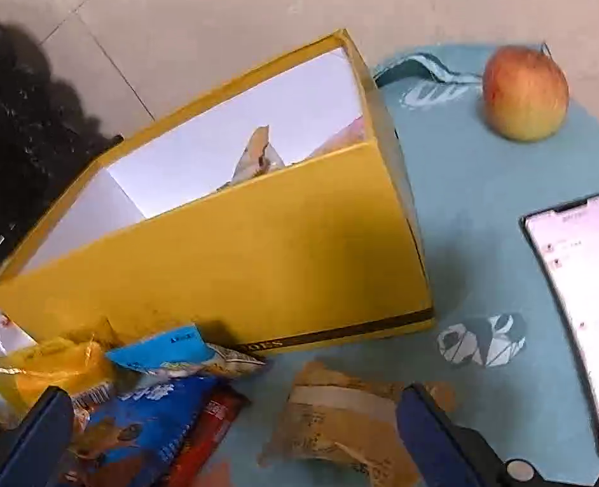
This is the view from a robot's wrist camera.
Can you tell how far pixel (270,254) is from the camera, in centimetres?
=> 18 cm.
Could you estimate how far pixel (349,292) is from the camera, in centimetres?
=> 19 cm.
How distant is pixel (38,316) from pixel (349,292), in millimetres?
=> 235 mm.
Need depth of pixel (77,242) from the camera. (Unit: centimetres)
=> 37 cm.
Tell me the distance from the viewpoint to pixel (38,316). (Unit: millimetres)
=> 251 mm.
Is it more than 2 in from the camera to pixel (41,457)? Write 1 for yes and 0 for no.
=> 1
